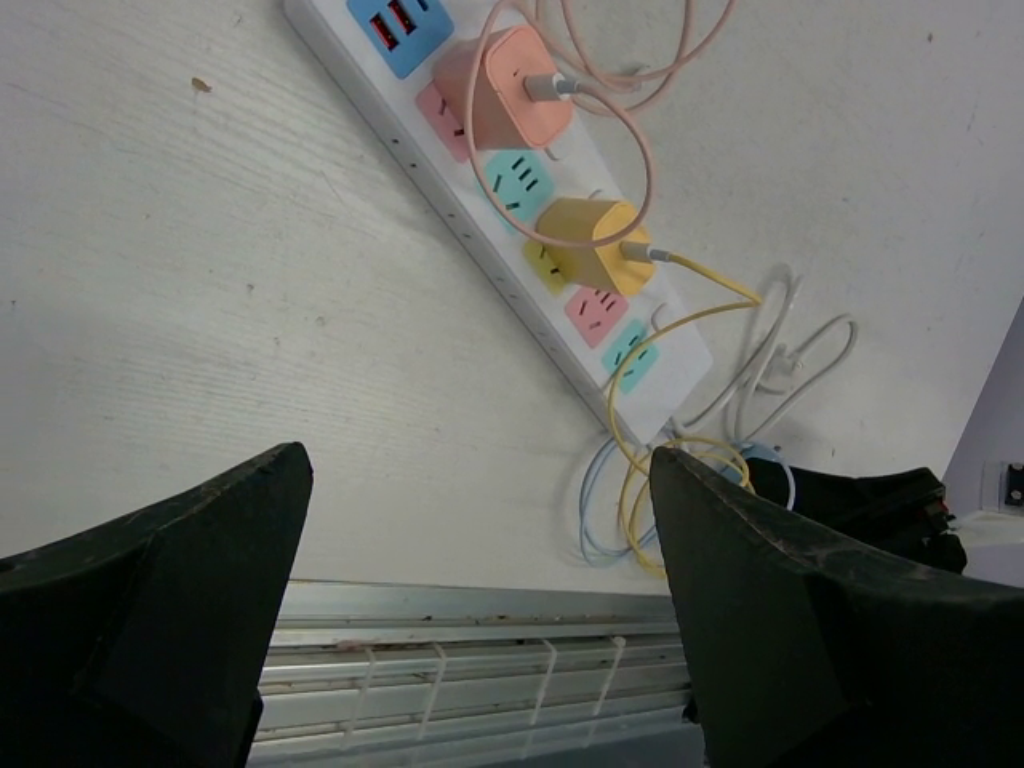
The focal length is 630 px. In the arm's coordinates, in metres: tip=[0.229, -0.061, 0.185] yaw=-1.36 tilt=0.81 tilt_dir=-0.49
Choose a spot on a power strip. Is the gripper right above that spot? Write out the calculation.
Power strip: pixel (378, 47)
Spot straight below the gripper: (279, 336)
Offset right in the picture ≈ 0.040 m
Offset up in the picture ≈ 0.117 m
Picture right, in the arm's axes = (cos(yaw), sin(yaw)) = (cos(-1.36), sin(-1.36)) = (0.209, -0.978)
Picture up, in the arm's axes = (-sin(yaw), cos(yaw)) = (0.978, 0.209)
Move = offset right × picture right + offset up × picture up = 0.040 × (0.209, -0.978) + 0.117 × (0.978, 0.209) = (0.123, -0.015) m
Goal = tip + move = (0.229, -0.061) + (0.123, -0.015) = (0.352, -0.076) m
Distance to move = √(0.123² + (-0.015)²) = 0.124 m
Lined up (within 0.02 m)? 0.124 ≥ 0.02, so no
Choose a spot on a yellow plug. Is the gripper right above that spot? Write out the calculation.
Yellow plug: pixel (578, 220)
Spot straight below the gripper: (279, 336)
Offset right in the picture ≈ 0.120 m
Offset up in the picture ≈ 0.050 m
Picture right, in the arm's axes = (cos(yaw), sin(yaw)) = (cos(-1.36), sin(-1.36)) = (0.209, -0.978)
Picture up, in the arm's axes = (-sin(yaw), cos(yaw)) = (0.978, 0.209)
Move = offset right × picture right + offset up × picture up = 0.120 × (0.209, -0.978) + 0.050 × (0.978, 0.209) = (0.074, -0.107) m
Goal = tip + move = (0.229, -0.061) + (0.074, -0.107) = (0.303, -0.168) m
Distance to move = √(0.074² + (-0.107)²) = 0.130 m
Lined up (within 0.02 m)? 0.130 ≥ 0.02, so no
